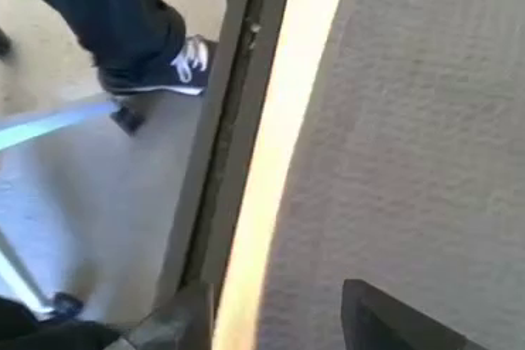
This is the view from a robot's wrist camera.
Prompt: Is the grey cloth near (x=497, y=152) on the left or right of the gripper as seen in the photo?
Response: Right

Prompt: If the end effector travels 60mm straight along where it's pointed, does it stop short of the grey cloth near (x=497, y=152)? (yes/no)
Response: No

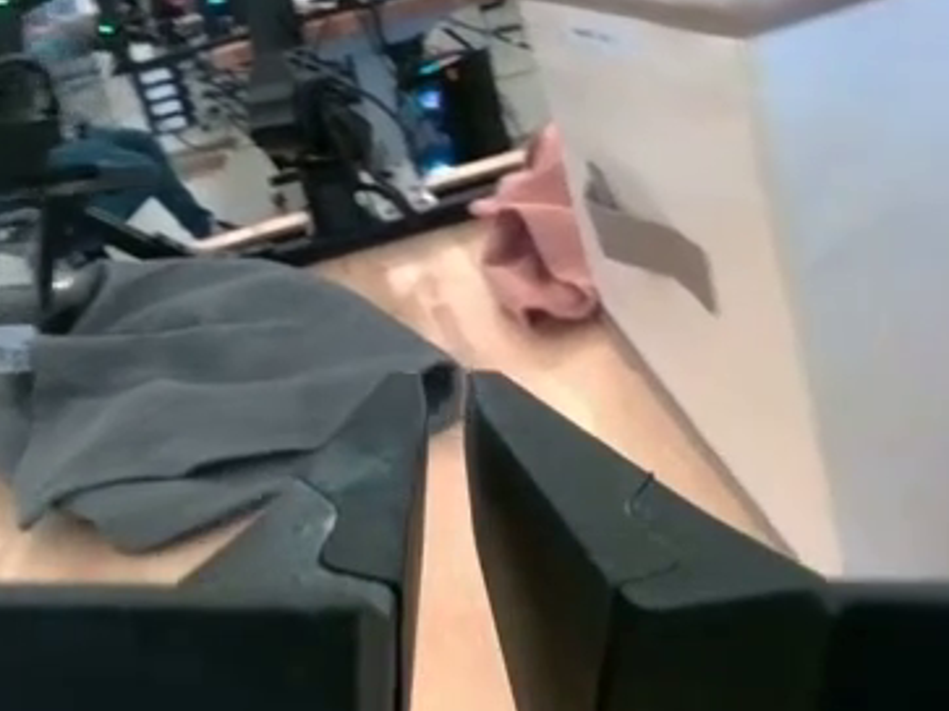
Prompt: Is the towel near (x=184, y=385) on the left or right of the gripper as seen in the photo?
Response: Left

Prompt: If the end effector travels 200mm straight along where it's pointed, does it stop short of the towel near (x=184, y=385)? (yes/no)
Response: Yes

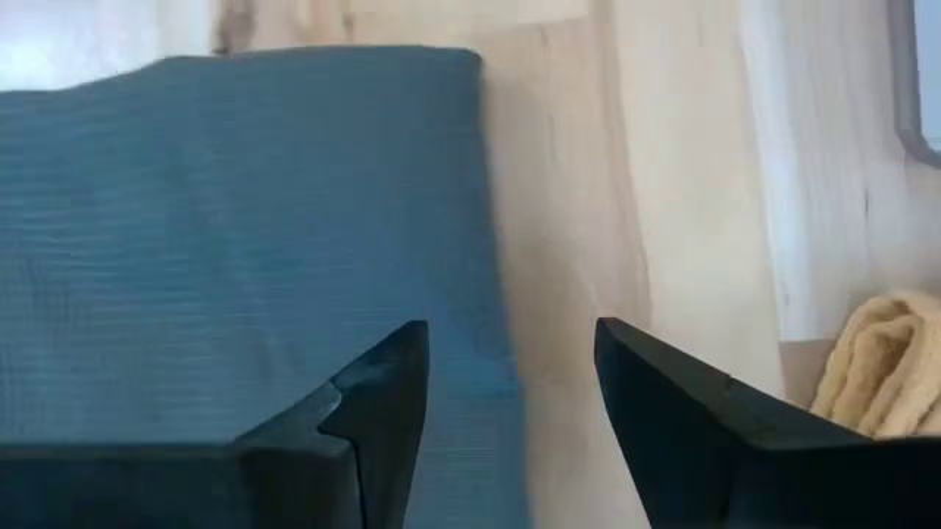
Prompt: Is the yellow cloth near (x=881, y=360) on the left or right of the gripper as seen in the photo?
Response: Right

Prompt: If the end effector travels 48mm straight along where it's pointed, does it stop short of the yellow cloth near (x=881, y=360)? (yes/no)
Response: No

